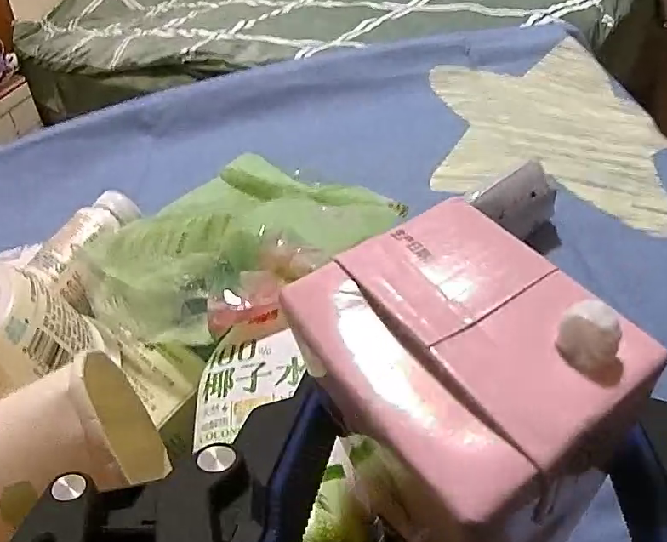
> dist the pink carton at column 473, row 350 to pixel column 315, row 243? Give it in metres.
about 0.140m
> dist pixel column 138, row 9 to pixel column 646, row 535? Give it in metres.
about 2.032m
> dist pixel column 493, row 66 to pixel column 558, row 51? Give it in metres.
about 0.060m
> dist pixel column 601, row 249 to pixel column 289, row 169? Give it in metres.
about 0.203m
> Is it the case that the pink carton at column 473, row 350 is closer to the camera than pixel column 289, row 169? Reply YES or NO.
YES
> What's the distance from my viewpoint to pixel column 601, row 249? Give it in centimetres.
about 24.4cm
